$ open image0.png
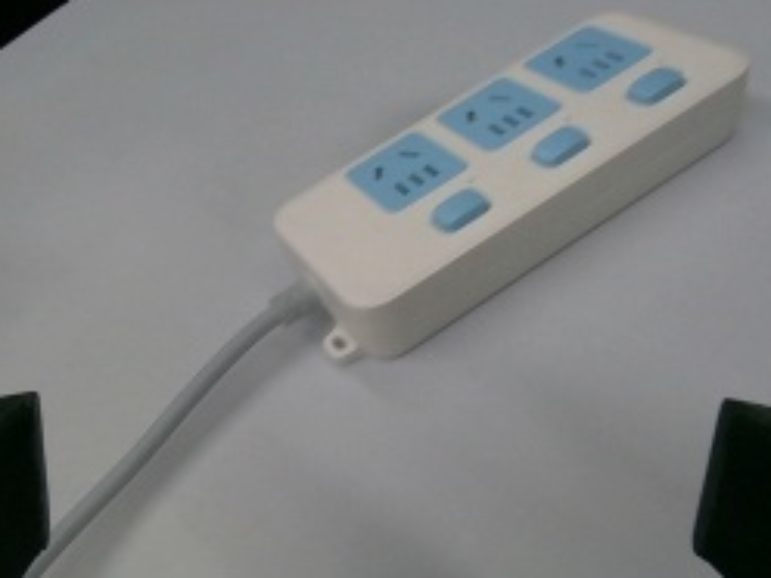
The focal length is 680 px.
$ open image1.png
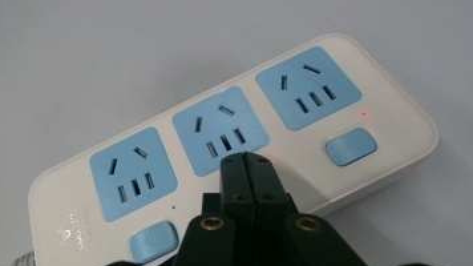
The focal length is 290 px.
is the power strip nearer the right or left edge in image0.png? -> right
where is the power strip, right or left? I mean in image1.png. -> right
